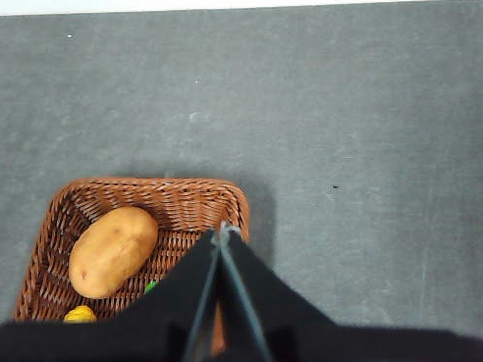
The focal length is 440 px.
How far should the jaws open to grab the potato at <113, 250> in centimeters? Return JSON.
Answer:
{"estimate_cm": 6.1}
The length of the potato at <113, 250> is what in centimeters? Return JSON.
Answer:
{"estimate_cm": 9.2}
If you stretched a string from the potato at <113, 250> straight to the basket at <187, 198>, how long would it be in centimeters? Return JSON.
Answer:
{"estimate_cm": 8.2}
